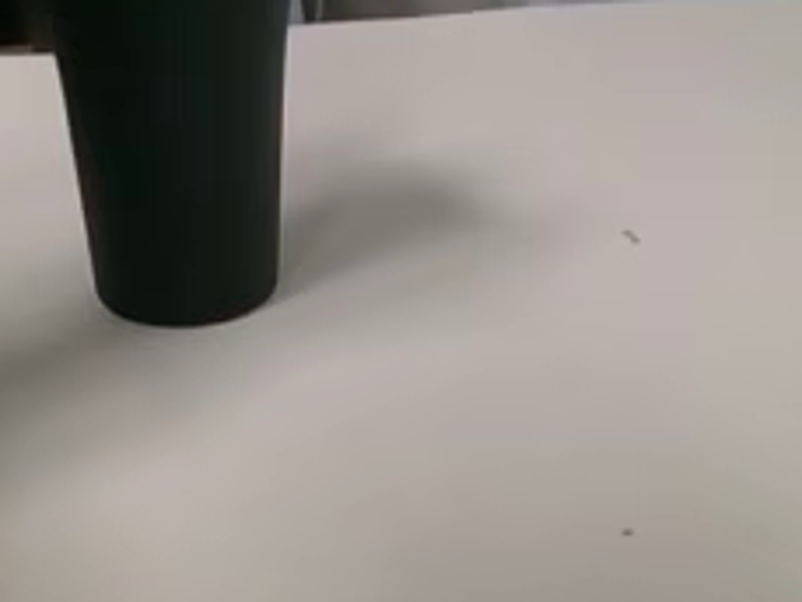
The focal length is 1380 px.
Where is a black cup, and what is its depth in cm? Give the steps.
Position in the image: (159, 134)
Endpoints: (68, 117), (281, 117)
Apparent span = 281 - 68 = 213 px
True span ~ 6.2 cm
Depth = focal length * true span / apparent span = 1380 * 6.2 / 213 = 40.2 cm
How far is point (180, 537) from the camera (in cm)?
33.0
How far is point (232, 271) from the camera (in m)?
0.421
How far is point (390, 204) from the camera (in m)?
0.503
